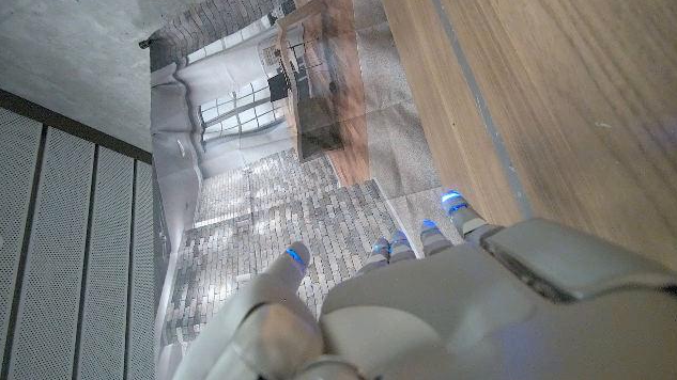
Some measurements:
<question>Between the spot at pixel (108, 338) and the spot at pixel (139, 54), what's the distance? Measure in millimetres.</question>
<answer>1197</answer>
<question>Between the spot at pixel (62, 279) and the spot at pixel (442, 224), what's the distance? Measure in millimetres.</question>
<answer>1548</answer>
<question>Between the spot at pixel (75, 348) and the spot at pixel (509, 167), what's the distance? Measure in millimetres.</question>
<answer>1628</answer>
<question>What distance separates the spot at pixel (108, 338) from the camera? Measure in millimetres.</question>
<answer>1096</answer>
<question>Distance of the spot at pixel (62, 279) from the lens? Measure in millimetres.</question>
<answer>1025</answer>
<question>Is the distance from the camera to the spot at pixel (75, 348) smaller than the distance from the camera to the spot at pixel (442, 224)?</question>
<answer>no</answer>
<question>Give the depth of the spot at pixel (509, 167) relative to the camera. Measure in millimetres.</question>
<answer>227</answer>
